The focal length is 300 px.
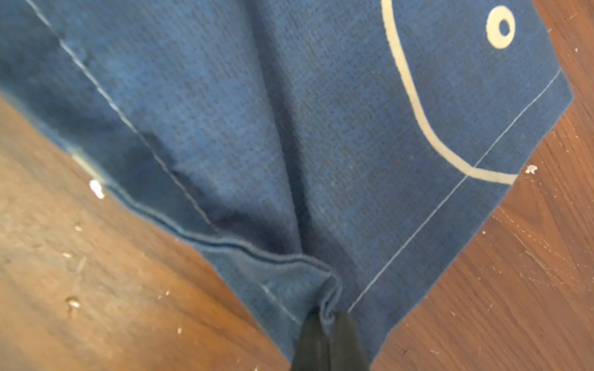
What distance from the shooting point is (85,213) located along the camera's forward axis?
114mm

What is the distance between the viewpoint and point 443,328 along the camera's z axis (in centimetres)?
17.5

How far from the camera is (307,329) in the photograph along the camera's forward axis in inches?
3.41

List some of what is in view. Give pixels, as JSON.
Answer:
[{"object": "pillowcase", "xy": [242, 77]}]

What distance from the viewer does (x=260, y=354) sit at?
142 millimetres

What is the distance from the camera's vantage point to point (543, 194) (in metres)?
0.19

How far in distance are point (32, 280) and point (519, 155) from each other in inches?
9.21

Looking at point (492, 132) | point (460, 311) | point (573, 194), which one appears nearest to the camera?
point (492, 132)

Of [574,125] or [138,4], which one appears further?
[574,125]

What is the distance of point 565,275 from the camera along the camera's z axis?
0.21m

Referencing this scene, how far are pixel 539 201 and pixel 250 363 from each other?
19.5cm

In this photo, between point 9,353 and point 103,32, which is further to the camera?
point 9,353

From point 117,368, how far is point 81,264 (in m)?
0.04

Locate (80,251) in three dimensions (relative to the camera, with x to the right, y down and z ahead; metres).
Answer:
(-0.079, 0.022, 0.116)

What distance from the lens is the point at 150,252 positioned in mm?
123

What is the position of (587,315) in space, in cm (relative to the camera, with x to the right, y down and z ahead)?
(20.4, 8.5, 21.5)

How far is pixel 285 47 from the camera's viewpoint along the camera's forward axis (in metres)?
0.10

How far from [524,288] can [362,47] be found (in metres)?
0.18
